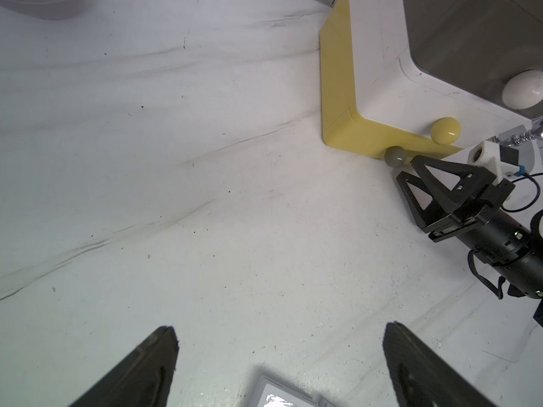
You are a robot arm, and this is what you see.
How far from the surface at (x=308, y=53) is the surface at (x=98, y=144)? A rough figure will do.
305 millimetres

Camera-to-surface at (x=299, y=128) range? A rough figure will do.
315 millimetres

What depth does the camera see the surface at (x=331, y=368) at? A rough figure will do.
263 millimetres

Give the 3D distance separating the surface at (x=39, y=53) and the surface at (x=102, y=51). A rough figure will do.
50 millimetres

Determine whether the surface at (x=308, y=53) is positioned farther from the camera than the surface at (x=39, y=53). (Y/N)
Y

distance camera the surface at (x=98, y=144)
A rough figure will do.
220 millimetres

